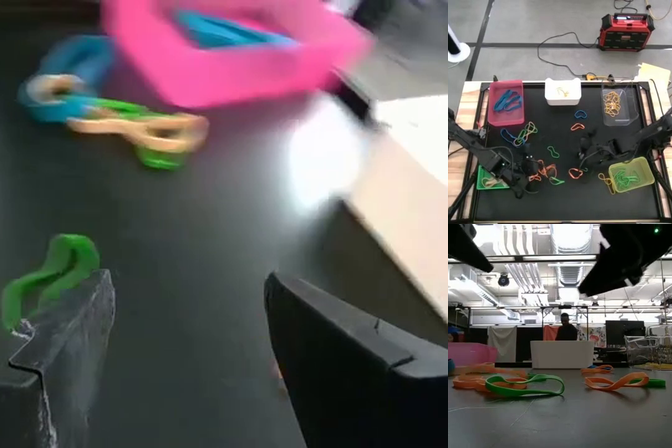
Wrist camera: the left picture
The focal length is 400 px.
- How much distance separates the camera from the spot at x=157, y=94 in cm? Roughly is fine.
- About 41 centimetres.
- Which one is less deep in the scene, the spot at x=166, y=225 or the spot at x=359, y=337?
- The spot at x=359, y=337.
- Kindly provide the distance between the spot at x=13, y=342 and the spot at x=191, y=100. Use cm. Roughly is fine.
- About 37 centimetres.
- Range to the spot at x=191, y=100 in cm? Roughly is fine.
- About 41 centimetres.
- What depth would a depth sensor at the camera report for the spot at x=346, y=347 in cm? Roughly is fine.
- About 7 centimetres.
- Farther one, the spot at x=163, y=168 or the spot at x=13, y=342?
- The spot at x=163, y=168.
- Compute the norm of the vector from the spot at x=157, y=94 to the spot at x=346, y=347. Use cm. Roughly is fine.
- About 38 centimetres.
